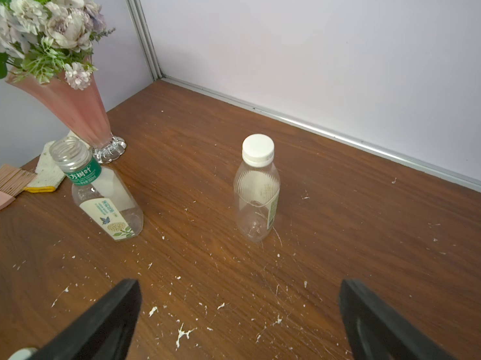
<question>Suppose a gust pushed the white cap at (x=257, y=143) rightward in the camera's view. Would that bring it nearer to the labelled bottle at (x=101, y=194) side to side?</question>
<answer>no</answer>
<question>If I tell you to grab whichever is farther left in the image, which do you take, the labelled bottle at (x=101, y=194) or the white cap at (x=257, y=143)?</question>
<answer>the labelled bottle</answer>
